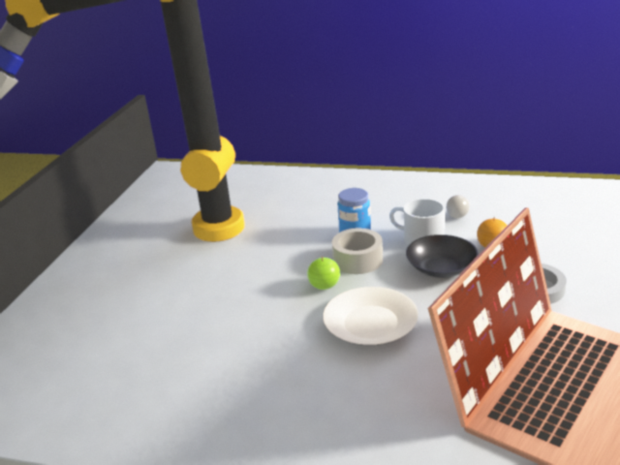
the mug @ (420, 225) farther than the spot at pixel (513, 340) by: 0.31m
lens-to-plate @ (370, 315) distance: 1.33m
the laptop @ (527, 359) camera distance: 1.18m
